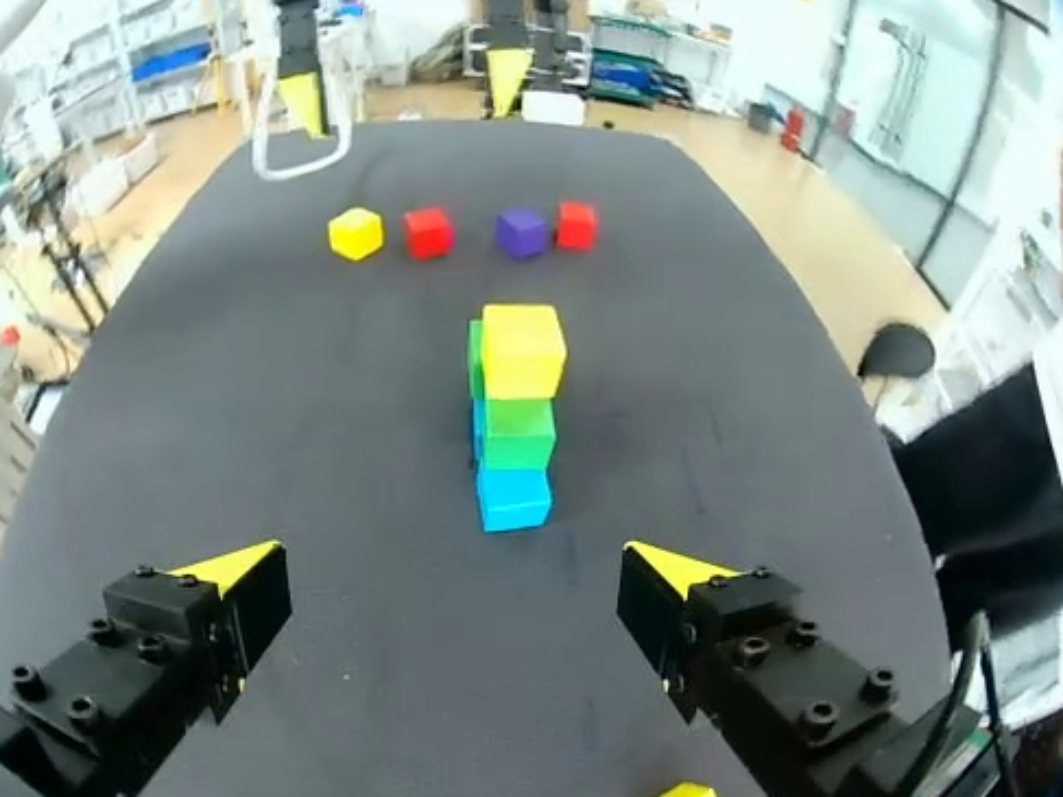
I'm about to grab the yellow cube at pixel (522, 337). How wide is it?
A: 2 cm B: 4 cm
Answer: B
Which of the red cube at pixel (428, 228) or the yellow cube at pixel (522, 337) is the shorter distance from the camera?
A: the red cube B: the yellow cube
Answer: B
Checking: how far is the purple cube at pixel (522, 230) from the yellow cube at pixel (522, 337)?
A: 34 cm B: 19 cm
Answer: B
